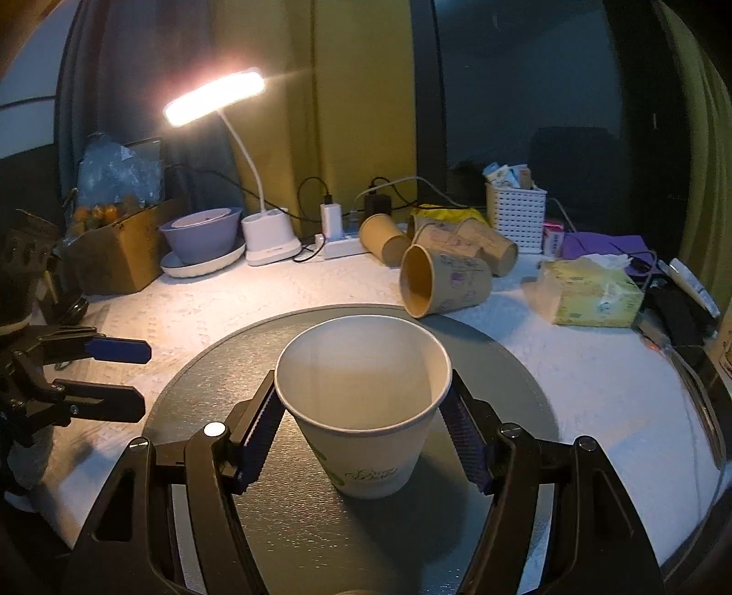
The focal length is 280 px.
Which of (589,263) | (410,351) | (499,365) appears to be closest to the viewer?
(410,351)

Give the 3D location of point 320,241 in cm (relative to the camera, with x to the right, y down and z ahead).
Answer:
(-7.3, -10.1, 47.7)

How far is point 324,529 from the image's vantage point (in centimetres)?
11.1

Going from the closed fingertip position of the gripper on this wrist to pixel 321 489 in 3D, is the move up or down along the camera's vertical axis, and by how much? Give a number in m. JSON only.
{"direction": "down", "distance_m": 0.072}

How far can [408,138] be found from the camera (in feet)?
1.465

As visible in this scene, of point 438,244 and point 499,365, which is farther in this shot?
point 438,244

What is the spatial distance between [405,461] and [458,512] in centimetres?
5.8

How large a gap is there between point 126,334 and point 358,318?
34.8 cm

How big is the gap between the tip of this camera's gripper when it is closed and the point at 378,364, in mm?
13

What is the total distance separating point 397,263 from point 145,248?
0.454 metres

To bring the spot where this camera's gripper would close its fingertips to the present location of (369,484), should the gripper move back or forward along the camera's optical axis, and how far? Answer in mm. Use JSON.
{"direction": "back", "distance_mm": 19}

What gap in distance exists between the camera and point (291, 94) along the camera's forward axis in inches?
15.25

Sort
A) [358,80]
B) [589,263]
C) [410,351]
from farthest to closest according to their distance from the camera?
[358,80]
[589,263]
[410,351]

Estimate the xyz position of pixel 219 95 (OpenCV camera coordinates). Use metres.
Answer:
(-0.199, -0.284, 0.276)

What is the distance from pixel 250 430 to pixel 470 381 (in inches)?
6.84

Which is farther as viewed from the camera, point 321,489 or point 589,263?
point 589,263

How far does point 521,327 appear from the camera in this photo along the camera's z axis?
25.7 centimetres

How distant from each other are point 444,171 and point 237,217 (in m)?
0.420

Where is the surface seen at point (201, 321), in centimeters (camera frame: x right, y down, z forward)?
(-20.1, 2.6, 30.9)

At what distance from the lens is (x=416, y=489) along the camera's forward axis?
0.130 metres

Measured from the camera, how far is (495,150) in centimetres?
51.5

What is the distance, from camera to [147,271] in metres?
0.408

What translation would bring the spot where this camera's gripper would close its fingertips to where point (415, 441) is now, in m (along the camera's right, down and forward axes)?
(0.019, 0.017, -0.033)

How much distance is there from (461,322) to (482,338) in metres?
0.032

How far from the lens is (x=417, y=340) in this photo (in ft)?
0.414

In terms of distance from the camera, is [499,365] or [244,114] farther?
[244,114]

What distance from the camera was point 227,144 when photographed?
16.79 inches
